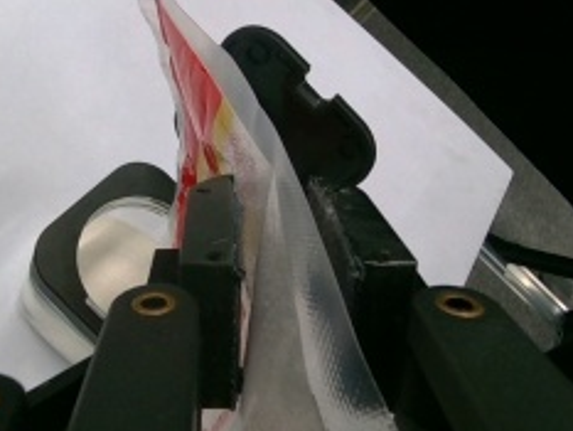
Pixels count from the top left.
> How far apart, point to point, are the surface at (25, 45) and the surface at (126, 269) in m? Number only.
0.152
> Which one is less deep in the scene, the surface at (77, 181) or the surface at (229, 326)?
surface at (229, 326)
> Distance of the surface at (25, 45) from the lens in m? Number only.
0.309
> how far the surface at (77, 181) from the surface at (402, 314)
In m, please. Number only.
0.256
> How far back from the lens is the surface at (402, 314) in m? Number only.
0.084
